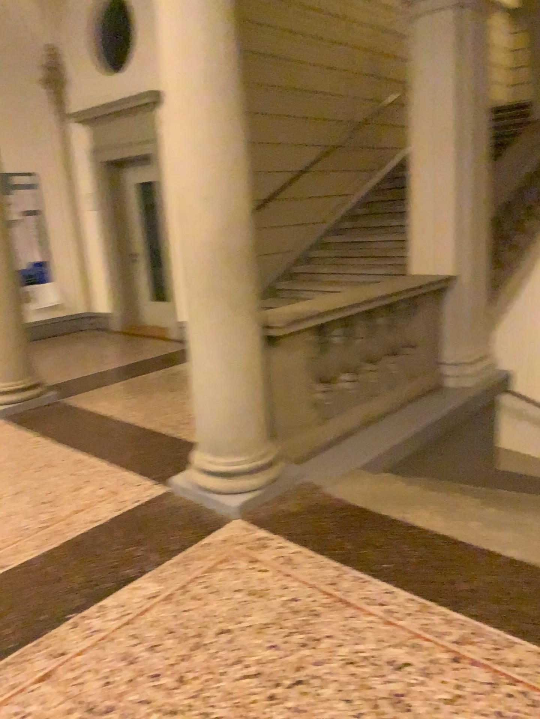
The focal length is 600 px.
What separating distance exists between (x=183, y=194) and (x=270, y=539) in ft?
5.35

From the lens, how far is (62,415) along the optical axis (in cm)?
463

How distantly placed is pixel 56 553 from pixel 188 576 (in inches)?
26.5

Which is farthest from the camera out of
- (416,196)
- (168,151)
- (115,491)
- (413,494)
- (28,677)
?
(416,196)

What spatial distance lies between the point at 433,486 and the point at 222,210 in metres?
1.79

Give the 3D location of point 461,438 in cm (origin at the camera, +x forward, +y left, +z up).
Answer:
(493, -159, -72)

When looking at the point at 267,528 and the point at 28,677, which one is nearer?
the point at 28,677

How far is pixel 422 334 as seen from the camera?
4723 mm

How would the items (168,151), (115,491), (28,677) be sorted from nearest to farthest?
(28,677), (168,151), (115,491)

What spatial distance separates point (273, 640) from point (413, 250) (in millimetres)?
3369

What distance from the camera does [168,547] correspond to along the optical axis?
2.70 meters

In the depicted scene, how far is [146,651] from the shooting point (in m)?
2.07

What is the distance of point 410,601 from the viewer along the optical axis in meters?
2.23

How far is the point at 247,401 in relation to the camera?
3.18m

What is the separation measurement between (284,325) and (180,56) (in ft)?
4.85

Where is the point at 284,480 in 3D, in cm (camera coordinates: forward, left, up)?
(328, -8, -71)

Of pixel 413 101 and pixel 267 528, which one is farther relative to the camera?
pixel 413 101

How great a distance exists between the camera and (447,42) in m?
4.27

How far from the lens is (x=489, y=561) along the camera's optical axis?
2.46 meters

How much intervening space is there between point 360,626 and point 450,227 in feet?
10.7

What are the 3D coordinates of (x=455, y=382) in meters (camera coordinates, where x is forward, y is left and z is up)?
(4.82, -1.51, -0.25)

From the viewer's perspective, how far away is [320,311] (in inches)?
144

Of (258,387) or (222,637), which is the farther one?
(258,387)
